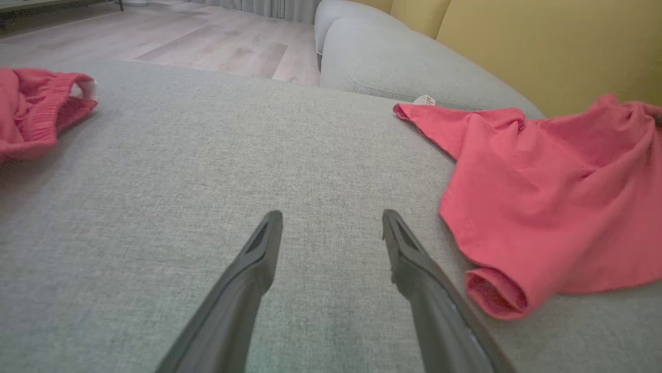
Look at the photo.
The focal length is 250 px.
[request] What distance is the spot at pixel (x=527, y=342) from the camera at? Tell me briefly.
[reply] 12.8 cm or so.
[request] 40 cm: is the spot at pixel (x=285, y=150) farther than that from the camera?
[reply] Nope
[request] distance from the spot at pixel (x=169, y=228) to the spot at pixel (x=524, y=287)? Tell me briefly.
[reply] Estimated: 19.0 cm.
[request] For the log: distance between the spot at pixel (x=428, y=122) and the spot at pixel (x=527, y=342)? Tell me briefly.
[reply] Around 22.7 cm.
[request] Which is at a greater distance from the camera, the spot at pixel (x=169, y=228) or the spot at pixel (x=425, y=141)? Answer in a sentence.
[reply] That would be the spot at pixel (x=425, y=141).
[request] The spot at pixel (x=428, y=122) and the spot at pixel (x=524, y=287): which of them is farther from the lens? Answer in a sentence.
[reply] The spot at pixel (x=428, y=122) lies farther out.
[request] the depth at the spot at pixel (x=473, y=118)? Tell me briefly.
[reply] Close to 28.7 cm.
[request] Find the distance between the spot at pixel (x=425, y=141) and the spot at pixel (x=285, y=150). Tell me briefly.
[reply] About 14.3 cm.
